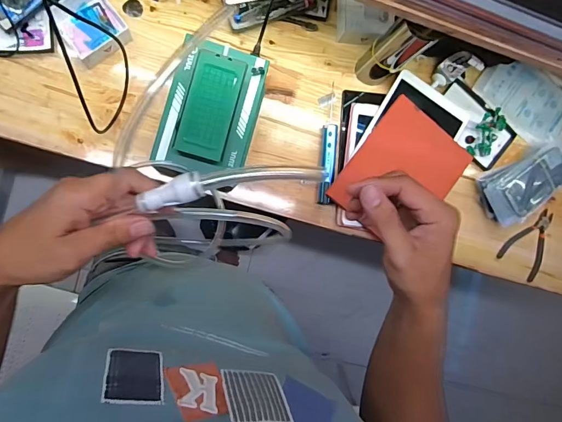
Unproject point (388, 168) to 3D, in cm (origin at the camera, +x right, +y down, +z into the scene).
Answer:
(20.6, -8.3, 75.4)

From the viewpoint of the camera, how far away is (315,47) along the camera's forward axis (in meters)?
0.76

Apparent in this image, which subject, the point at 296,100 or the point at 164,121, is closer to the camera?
the point at 164,121

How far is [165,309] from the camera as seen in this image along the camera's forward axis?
1.096 feet

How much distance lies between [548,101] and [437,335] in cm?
71.0

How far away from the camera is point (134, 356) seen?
0.26 meters

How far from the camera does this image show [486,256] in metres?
0.81

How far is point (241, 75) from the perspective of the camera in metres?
0.59

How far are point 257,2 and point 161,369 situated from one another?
0.67 m

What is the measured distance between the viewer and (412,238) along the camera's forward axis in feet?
1.05

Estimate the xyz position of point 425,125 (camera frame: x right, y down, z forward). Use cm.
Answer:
(27.5, -16.5, 75.1)

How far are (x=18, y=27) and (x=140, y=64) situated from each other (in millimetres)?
212

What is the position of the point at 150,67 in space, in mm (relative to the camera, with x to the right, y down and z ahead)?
(-246, -268, 691)

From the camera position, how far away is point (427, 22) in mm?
479

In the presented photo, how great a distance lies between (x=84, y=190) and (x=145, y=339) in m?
0.12

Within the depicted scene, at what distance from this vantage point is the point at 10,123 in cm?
63.2

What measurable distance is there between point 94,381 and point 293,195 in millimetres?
546

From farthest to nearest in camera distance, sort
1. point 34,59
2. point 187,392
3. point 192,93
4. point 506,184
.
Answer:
1. point 506,184
2. point 34,59
3. point 192,93
4. point 187,392

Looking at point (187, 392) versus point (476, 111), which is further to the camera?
point (476, 111)

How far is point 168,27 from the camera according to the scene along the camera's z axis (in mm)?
701

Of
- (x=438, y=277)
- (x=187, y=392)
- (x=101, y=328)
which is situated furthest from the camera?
(x=438, y=277)

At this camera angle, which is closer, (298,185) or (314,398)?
(314,398)

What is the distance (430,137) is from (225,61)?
0.42 metres
